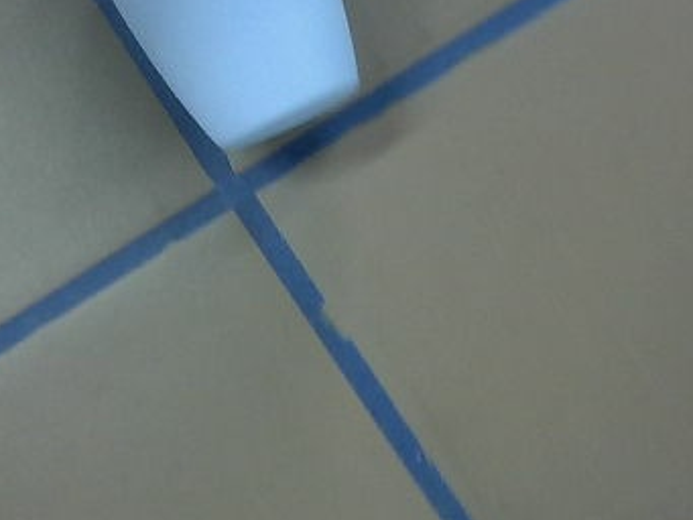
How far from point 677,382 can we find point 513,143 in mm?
112

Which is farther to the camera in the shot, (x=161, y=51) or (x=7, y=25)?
(x=7, y=25)

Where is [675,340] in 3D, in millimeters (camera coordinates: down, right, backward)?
(31, 126, -354)

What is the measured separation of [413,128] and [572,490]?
5.96 inches

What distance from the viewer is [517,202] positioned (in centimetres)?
35.6

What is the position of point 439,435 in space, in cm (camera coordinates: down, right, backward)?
(6.7, 3.6, -35.8)

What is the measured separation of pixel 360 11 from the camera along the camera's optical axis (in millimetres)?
357

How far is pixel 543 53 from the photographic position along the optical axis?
35.4 cm

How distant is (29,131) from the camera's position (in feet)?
1.187

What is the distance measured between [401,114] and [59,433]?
0.177m

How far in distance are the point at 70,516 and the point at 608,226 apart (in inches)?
9.16

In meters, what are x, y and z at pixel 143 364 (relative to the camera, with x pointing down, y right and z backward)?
(0.040, -0.077, -0.362)

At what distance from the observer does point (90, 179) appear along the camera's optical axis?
1.186 feet

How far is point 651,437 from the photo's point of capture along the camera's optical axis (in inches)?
13.98

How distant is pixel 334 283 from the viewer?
0.359 metres

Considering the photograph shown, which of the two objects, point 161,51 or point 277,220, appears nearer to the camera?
point 161,51

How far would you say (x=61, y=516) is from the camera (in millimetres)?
364

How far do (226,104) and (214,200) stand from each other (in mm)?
64

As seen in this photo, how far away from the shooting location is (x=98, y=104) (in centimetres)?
36.1

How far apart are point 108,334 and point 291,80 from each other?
0.416 feet
